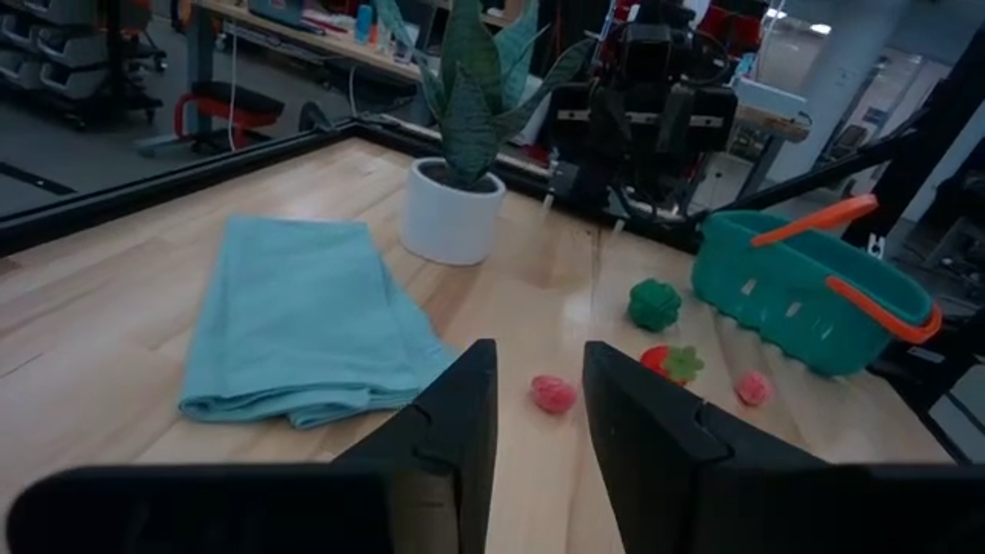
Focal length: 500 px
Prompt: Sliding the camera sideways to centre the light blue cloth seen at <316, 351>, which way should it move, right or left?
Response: Left

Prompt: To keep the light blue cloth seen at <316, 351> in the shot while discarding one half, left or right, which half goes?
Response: Right

